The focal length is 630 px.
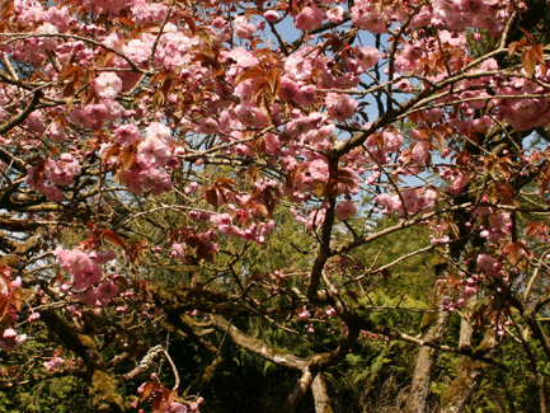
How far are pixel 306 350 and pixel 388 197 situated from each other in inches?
117

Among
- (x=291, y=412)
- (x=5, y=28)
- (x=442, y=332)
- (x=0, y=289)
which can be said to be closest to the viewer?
(x=0, y=289)

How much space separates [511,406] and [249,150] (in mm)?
3665

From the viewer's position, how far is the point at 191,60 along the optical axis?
1.76m

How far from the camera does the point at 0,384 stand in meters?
3.61

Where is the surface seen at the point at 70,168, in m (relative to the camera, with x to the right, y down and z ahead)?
(-0.64, -0.12, 1.98)

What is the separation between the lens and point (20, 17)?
90.4 inches

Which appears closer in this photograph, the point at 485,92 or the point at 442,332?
the point at 485,92

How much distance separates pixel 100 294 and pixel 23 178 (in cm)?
54

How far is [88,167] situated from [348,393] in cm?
381

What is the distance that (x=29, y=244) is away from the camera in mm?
3165

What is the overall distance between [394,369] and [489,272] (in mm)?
2863

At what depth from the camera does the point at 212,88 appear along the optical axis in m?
1.79

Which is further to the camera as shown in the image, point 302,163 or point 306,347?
point 306,347

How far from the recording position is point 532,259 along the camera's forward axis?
2.54 meters

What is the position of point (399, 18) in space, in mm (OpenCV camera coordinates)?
(358, -541, 1814)

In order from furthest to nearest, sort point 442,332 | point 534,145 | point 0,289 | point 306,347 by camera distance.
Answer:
1. point 534,145
2. point 306,347
3. point 442,332
4. point 0,289

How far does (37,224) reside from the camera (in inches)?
109

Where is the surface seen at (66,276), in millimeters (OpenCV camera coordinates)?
(-798, 267, 2438)

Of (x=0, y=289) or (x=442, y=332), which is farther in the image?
(x=442, y=332)

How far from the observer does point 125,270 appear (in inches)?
113

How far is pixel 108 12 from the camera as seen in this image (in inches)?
85.8

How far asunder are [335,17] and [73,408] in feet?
12.8
